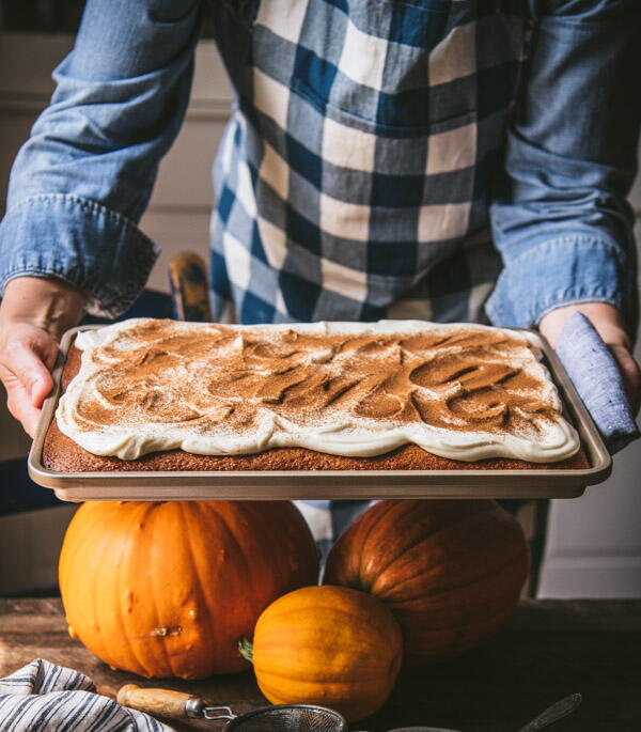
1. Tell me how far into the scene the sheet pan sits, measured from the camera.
about 90.6cm
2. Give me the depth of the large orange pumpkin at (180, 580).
about 99.2cm
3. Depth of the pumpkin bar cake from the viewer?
about 99.6cm
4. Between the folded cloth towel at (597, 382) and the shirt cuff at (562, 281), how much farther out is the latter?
about 19.3cm
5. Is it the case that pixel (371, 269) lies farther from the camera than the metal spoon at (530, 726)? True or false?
true
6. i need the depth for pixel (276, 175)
about 138.4cm
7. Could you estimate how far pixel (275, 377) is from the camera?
about 102.3cm
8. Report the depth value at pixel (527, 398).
about 101.8cm
